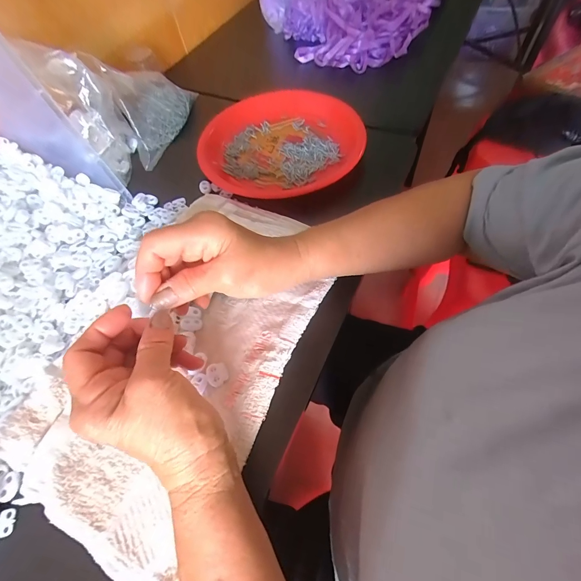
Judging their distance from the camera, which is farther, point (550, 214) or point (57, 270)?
point (57, 270)

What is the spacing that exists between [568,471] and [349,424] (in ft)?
0.95

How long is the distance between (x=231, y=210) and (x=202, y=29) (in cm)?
63.5

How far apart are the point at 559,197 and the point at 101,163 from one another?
0.46 metres

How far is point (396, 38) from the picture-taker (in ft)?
1.89

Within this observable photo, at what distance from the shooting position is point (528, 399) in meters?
0.18

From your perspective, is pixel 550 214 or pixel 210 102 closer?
pixel 550 214

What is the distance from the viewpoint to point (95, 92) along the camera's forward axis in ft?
1.24

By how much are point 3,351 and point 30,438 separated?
9.9 centimetres

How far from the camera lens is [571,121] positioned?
805 mm

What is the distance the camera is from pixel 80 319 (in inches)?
13.22

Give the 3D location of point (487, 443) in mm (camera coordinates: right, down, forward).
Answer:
(116, 90, 188)

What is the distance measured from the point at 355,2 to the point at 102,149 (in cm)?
53.3

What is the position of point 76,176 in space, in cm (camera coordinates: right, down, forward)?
(-27.5, -14.7, 41.1)

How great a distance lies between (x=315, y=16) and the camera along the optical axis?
0.59 metres

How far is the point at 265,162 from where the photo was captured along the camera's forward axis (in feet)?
1.49

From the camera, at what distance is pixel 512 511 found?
0.527ft

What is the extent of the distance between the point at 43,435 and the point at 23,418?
23mm

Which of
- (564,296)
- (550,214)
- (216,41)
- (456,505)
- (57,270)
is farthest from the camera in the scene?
(216,41)

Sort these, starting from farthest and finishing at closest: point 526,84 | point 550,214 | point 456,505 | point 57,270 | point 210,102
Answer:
point 526,84, point 210,102, point 57,270, point 550,214, point 456,505

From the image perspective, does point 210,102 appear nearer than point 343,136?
No

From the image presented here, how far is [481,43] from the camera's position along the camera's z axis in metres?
1.78

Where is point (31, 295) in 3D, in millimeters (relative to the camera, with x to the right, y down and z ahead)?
(-280, 6, 346)
